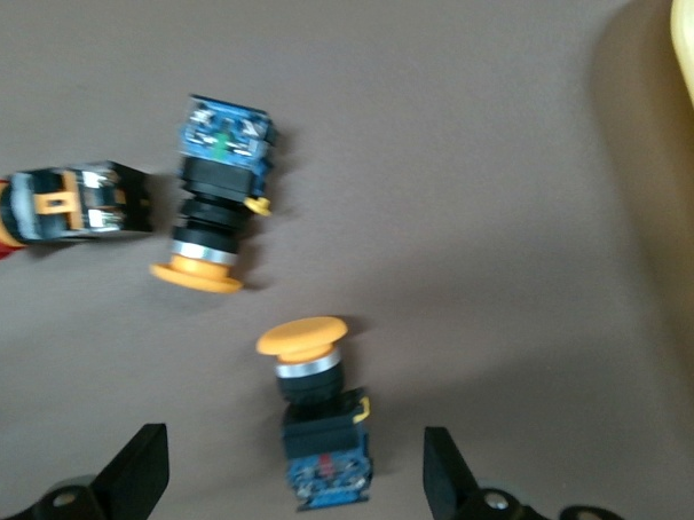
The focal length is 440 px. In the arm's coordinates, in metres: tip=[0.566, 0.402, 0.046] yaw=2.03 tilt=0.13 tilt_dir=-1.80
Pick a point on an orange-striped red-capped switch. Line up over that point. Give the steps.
Orange-striped red-capped switch: at (58, 206)
Going straight down, the gripper lands at: (309, 417)
Gap right in the picture ~ -0.102 m
Gap up in the picture ~ 0.089 m
Picture right, in the arm's axes = (cos(yaw), sin(yaw)) = (cos(2.03), sin(2.03)) = (-0.443, 0.896)
Picture up, in the arm's axes = (-sin(yaw), cos(yaw)) = (-0.896, -0.443)
Move = gap right * picture right + gap up * picture up = -0.102 * (-0.443, 0.896) + 0.089 * (-0.896, -0.443) = (-0.035, -0.131) m
Target = tip + move = (0.566, 0.402) + (-0.035, -0.131) = (0.531, 0.271) m
Distance to move = sqrt((-0.035)**2 + (-0.131)**2) = 0.136 m
Lined up before moving (within 0.02 m)? 0.136 >= 0.02, so no
